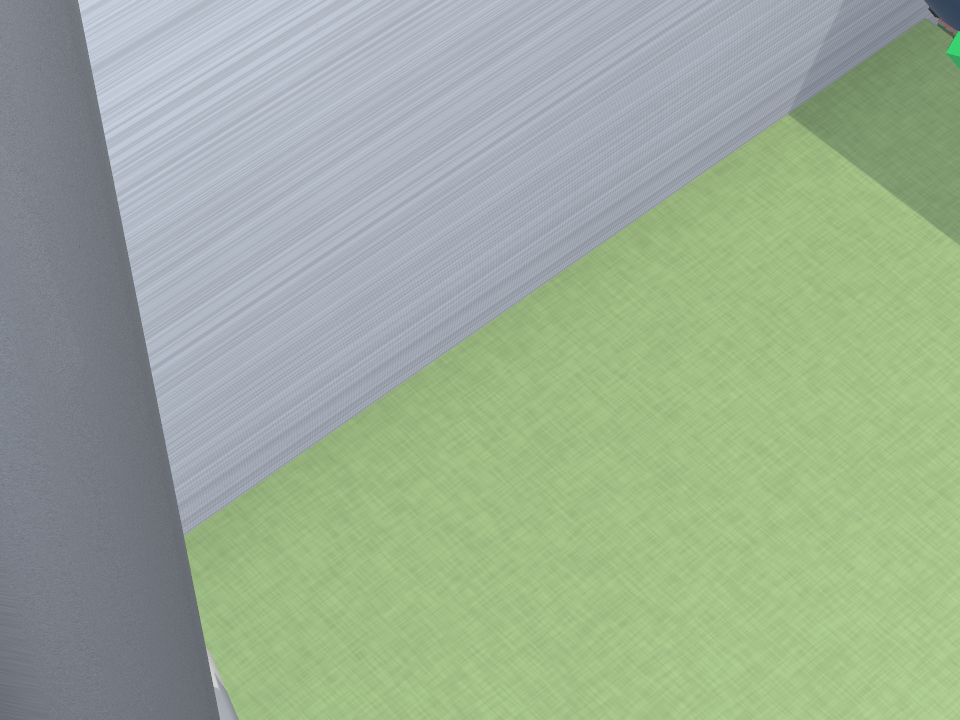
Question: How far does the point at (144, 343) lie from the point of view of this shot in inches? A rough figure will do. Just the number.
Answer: 26

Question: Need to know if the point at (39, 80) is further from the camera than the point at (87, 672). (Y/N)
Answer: N

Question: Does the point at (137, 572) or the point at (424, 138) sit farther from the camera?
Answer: point at (424, 138)

